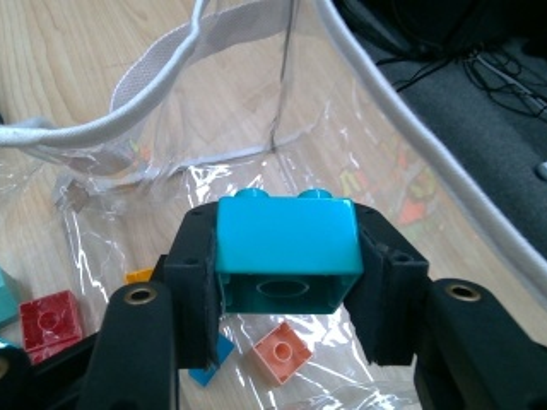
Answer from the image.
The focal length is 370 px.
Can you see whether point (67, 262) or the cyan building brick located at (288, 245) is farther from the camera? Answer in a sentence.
Between point (67, 262) and the cyan building brick located at (288, 245), the object deeper in the scene is point (67, 262).

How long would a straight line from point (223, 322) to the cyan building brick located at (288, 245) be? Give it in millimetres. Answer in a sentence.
Measured in 3D, the distance from point (223, 322) to the cyan building brick located at (288, 245) is 208 millimetres.

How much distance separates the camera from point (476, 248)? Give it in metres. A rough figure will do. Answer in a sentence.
In this image, the depth of point (476, 248) is roughly 0.37 metres.

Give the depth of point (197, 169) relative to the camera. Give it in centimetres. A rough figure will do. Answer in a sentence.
Relative to the camera, point (197, 169) sits at a depth of 33 centimetres.

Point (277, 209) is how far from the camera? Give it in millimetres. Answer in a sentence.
The distance from the camera to point (277, 209) is 94 millimetres.

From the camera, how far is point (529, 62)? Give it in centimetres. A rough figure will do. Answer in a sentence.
The camera sees point (529, 62) at a depth of 170 centimetres.

